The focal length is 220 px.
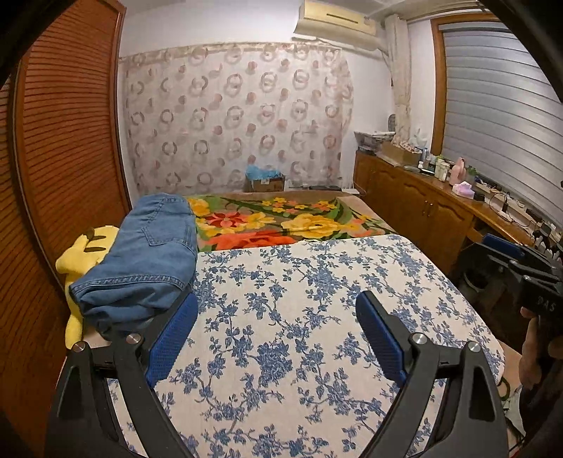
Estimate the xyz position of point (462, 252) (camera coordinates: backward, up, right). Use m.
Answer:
(-1.005, -0.089, 1.177)

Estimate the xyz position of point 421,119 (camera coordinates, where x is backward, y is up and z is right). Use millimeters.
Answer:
(-1461, 1091, 1336)

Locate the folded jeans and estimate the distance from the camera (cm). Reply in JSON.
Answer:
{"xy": [141, 261], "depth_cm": 26.5}

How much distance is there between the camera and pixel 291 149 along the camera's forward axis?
1957mm

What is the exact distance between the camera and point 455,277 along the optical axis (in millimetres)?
1106

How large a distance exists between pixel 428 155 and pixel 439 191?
56.6 centimetres

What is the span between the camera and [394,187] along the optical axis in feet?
5.25

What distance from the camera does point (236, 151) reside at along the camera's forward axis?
1879 mm

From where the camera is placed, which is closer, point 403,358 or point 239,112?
point 403,358

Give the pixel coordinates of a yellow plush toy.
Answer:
(84, 254)

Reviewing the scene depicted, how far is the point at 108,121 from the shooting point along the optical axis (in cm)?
75.3

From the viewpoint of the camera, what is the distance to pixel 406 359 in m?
0.06

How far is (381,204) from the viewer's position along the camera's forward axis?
1.80 metres

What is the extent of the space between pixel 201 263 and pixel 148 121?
1.88m

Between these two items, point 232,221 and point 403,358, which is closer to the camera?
point 403,358

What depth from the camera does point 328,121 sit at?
1.84m

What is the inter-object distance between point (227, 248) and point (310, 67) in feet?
6.01

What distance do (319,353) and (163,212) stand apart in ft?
1.16

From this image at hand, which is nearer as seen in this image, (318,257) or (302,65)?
(318,257)
